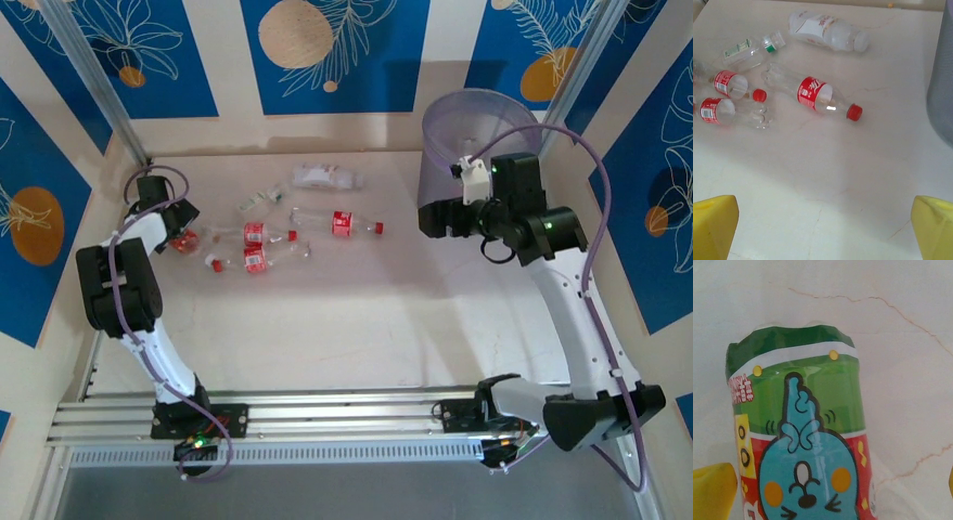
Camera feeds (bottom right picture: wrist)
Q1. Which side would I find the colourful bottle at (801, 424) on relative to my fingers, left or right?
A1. Left

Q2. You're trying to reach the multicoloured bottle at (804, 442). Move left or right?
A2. Left

